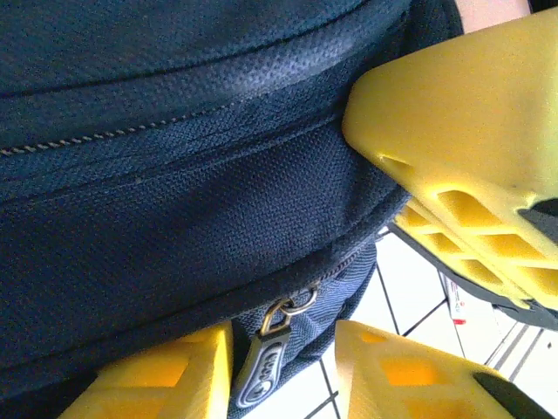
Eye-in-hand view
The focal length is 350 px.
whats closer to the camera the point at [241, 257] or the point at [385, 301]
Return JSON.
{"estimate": "point at [241, 257]"}
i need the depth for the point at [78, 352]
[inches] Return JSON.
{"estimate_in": 2.5}
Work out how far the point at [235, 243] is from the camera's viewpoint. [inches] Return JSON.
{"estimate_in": 2.8}
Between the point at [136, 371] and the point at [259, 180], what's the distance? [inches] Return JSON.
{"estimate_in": 1.7}
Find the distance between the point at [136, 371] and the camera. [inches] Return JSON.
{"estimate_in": 2.5}
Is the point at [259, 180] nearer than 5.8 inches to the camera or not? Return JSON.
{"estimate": true}
